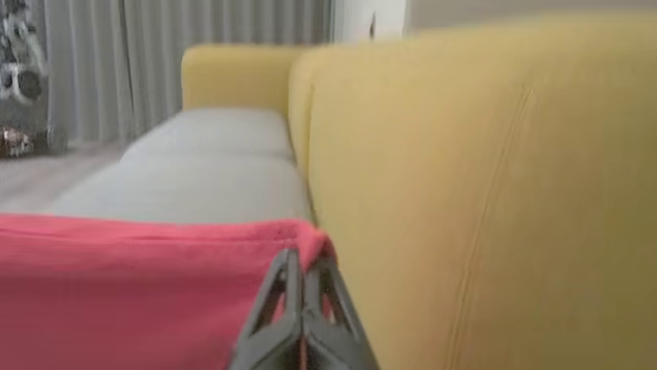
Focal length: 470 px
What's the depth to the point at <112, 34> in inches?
~129.2 inches
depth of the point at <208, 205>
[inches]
~35.2 inches
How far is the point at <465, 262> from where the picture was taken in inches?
~11.9 inches
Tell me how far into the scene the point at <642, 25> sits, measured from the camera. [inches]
~12.7 inches
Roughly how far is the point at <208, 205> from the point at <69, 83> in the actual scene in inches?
~118.4 inches
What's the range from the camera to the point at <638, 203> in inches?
~11.2 inches
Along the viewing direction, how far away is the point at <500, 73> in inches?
~12.2 inches
